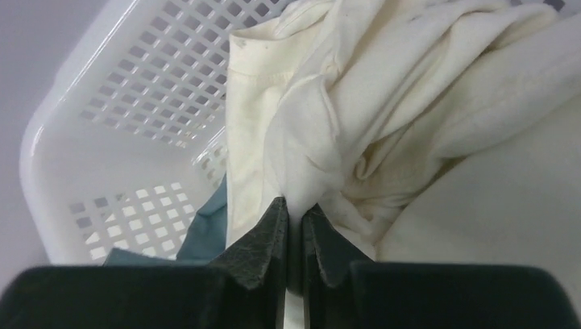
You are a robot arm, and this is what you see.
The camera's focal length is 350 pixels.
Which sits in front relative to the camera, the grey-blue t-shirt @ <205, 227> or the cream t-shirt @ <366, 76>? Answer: The cream t-shirt
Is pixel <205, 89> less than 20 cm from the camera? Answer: No
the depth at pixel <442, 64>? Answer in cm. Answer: 14.0 cm
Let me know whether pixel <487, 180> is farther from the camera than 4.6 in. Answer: Yes
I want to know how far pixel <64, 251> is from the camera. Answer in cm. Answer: 19.6 cm
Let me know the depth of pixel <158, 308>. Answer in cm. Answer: 3.1 cm
